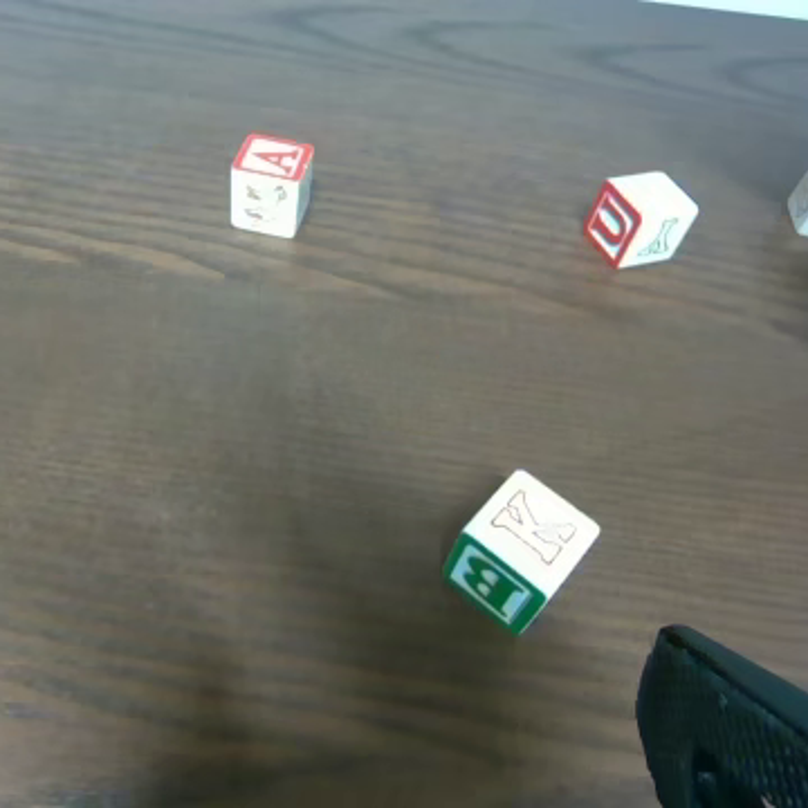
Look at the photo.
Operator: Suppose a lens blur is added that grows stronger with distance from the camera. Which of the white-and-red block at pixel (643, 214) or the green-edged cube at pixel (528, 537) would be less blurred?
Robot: The green-edged cube
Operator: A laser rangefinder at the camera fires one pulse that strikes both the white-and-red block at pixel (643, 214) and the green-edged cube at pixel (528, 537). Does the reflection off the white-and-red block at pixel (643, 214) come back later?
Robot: Yes
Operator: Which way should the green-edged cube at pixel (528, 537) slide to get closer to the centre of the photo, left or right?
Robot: Left
